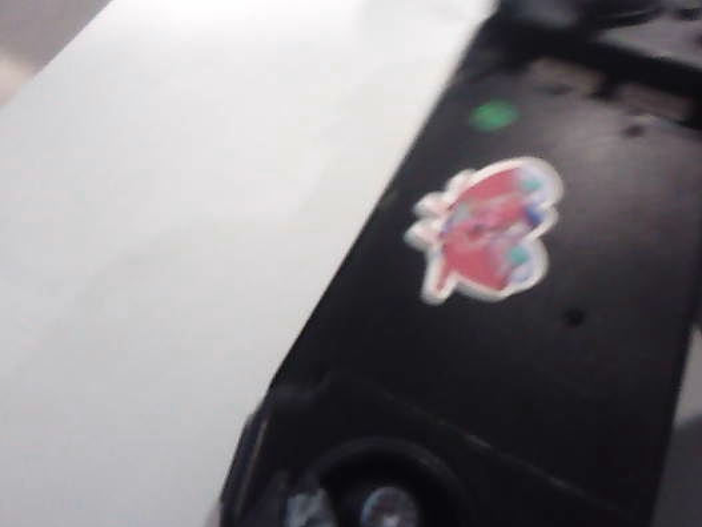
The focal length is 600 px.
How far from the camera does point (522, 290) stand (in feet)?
0.484

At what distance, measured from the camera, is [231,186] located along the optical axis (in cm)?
18.9

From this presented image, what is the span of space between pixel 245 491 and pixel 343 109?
13.4cm

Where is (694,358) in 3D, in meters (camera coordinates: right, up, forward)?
(0.099, -0.027, 0.175)

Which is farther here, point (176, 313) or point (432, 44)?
point (432, 44)

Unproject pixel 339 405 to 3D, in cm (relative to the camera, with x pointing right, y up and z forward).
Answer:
(-0.3, -3.0, 12.8)

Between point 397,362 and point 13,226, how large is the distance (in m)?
0.119

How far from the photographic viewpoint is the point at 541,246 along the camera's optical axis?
15.4 cm

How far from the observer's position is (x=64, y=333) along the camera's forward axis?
0.529ft

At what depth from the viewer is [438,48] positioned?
228mm

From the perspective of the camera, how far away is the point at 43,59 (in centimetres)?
20.8

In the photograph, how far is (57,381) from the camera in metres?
0.155

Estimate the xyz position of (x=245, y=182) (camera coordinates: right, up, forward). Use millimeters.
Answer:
(-33, 25, 190)

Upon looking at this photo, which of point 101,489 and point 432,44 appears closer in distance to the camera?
point 101,489

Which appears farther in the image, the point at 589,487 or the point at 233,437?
the point at 233,437

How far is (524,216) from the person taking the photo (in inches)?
6.25

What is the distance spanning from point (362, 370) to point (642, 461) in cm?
6.1

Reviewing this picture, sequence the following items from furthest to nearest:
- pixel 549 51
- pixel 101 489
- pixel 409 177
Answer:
pixel 549 51, pixel 409 177, pixel 101 489

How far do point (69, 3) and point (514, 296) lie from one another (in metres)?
0.193

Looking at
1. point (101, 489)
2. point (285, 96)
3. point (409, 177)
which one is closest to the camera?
point (101, 489)

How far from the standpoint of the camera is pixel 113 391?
15.5 cm

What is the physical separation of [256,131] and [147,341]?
79 mm

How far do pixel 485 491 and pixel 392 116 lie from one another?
0.432 ft
